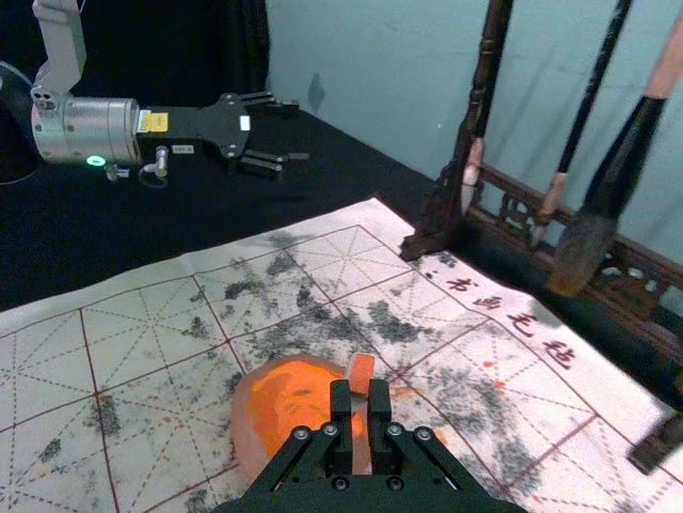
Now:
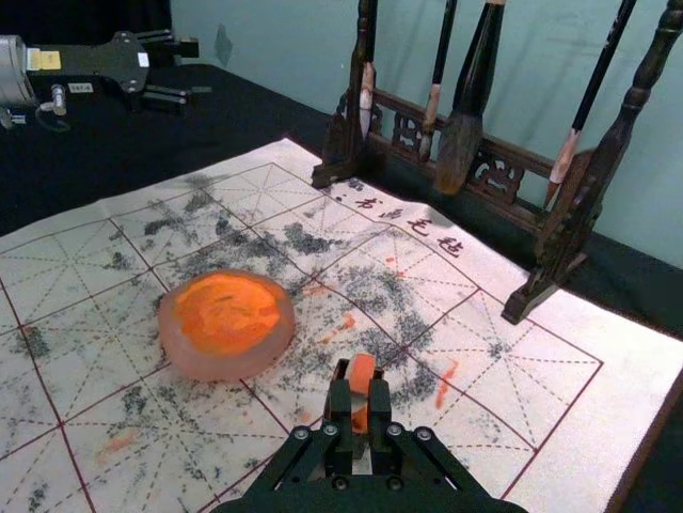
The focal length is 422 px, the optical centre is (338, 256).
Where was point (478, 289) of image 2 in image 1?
[595, 415]
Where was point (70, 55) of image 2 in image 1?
[178, 116]
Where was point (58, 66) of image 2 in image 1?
[165, 128]
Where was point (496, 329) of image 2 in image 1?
[622, 479]
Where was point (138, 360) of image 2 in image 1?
[206, 455]
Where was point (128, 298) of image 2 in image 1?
[202, 374]
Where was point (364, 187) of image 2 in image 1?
[457, 264]
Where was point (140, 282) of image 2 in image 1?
[216, 356]
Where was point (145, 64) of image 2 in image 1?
[246, 128]
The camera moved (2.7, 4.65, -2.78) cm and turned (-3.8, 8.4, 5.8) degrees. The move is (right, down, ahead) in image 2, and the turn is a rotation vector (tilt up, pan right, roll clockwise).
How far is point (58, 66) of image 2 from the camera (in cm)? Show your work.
In image 1: (165, 128)
Lens distortion: small
Corrected for the turn = (165, 128) rotated by (3.8, -8.4, -5.8) degrees = (67, 109)
Disparity in y = 109 - 66 = 43 px
Pixels from centre = 109 - 256 = -147 px
Depth = (focal length * move down - pixels from centre * move ahead) / disparity = (422 * 4.65 - (-147) * (-2.78)) / 43 = (1962.3 - 408.66) / 43 = 1553.64 / 43 = 36.1 cm
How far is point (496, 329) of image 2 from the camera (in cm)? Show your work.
In image 1: (622, 479)
Lens distortion: small
Corrected for the turn = (622, 479) rotated by (3.8, -8.4, -5.8) degrees = (550, 405)
Disparity in y = 405 - 329 = 76 px
Pixels from centre = 405 - 256 = 149 px
Depth = (focal length * move down - pixels from centre * move ahead) / disparity = (422 * 4.65 - 149 * (-2.78)) / 76 = (1962.3 - (-414.22)) / 76 = 2376.52 / 76 = 31.3 cm
